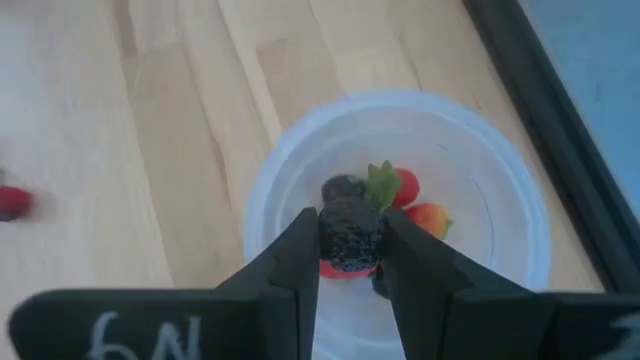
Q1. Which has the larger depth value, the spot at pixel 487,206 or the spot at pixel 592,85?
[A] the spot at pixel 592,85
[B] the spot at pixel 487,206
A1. A

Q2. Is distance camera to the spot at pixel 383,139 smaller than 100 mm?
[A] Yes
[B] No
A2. B

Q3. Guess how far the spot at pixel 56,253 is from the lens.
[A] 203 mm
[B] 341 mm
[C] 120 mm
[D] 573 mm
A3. A

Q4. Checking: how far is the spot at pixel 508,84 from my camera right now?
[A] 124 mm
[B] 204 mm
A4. B

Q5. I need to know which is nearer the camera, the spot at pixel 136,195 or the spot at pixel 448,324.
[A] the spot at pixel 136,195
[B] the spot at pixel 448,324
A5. B

